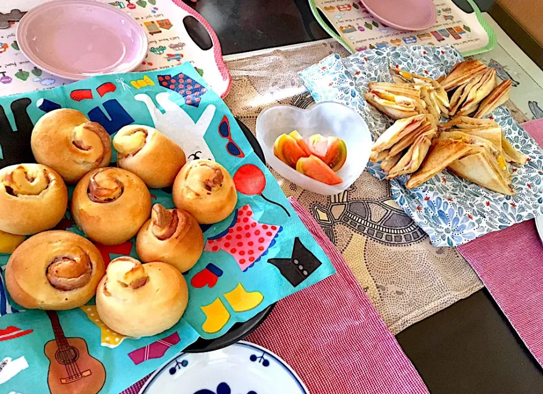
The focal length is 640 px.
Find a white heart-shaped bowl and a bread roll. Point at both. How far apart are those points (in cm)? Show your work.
White heart-shaped bowl: at (317, 125), depth: about 73.4 cm
Bread roll: at (54, 271), depth: about 51.2 cm
Offset across the image: about 26.5 cm
Depth offset = 73.4 - 51.2 = 22.2 cm
Total distance = sqrt(offset across the image^2 + depth offset^2) = sqrt(26.5^2 + 22.2^2) = 34.6 cm
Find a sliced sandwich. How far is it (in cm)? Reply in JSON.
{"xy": [487, 149], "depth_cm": 74.8}
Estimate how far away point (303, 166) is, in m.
0.67
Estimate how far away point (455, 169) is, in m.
0.75
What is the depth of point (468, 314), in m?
0.67
